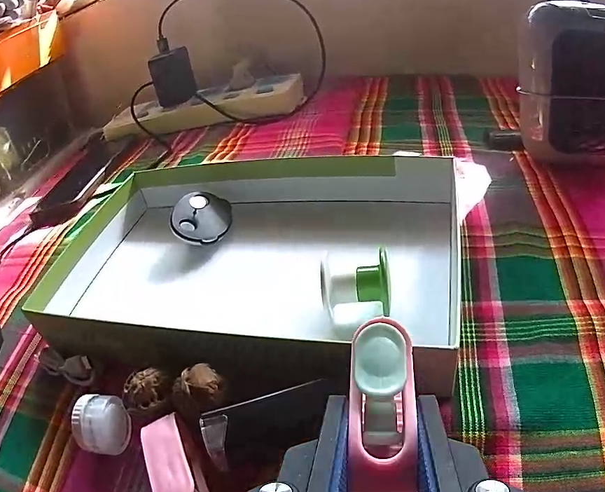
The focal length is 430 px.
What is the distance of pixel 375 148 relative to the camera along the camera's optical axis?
0.352m

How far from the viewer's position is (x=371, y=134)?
384 mm

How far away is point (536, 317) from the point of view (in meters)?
0.189

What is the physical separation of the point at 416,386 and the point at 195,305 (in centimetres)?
13.5

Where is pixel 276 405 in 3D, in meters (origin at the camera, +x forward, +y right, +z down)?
(0.152, -0.011, 0.058)

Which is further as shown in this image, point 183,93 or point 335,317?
point 183,93

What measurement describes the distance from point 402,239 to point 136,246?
0.189m

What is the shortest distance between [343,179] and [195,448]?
0.188 m

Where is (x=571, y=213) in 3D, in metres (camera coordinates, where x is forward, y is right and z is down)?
(0.249, 0.178, -0.027)

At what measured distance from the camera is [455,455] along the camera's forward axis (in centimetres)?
8.3

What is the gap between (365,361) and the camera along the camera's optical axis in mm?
114

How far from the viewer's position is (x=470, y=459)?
0.081 m

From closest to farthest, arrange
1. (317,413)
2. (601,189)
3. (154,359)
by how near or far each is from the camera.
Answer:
(317,413), (154,359), (601,189)

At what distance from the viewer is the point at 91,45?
56.8cm

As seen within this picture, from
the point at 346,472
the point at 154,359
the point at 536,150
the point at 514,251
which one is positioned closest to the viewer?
the point at 346,472

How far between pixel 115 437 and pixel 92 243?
157 mm

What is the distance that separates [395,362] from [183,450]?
0.094 metres

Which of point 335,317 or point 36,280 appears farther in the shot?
point 36,280

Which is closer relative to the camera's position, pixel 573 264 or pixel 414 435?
pixel 414 435

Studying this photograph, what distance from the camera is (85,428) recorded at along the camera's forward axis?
0.531 ft

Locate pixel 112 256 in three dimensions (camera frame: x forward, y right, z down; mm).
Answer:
(301, -143, 4)

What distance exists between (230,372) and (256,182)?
0.152 metres

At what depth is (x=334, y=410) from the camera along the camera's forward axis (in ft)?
0.353
